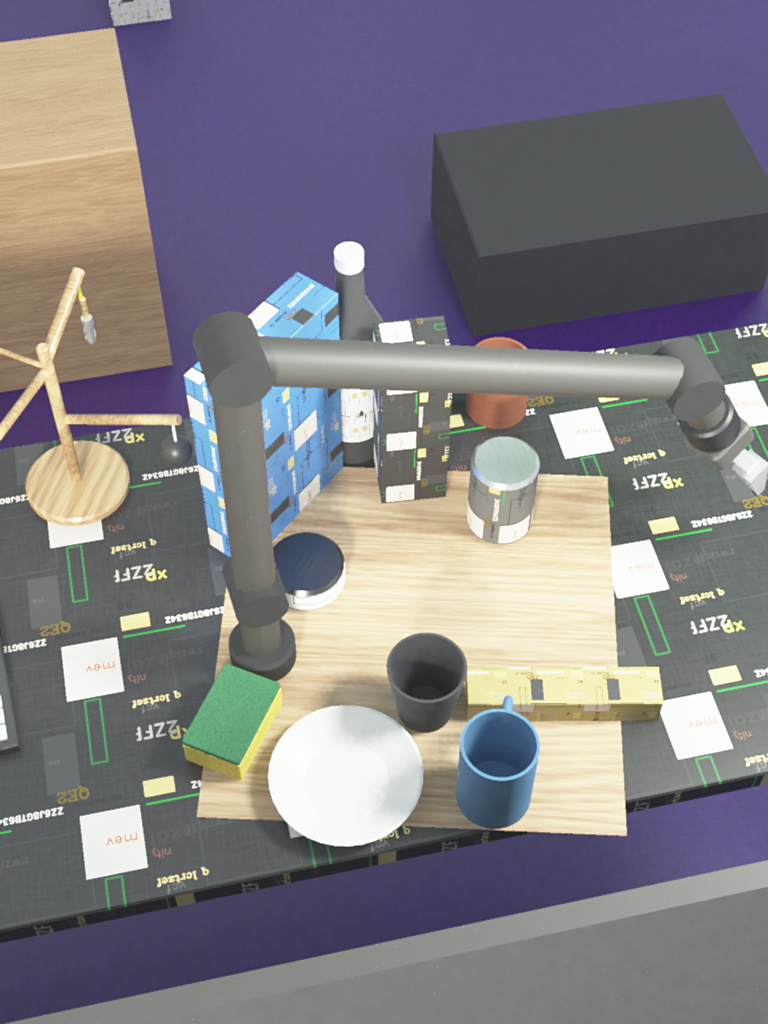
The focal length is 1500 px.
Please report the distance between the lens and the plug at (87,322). Approximately 1.63 metres
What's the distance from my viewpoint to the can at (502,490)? Approximately 1.60 metres
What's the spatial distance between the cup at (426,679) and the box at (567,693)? Approximately 0.15 metres
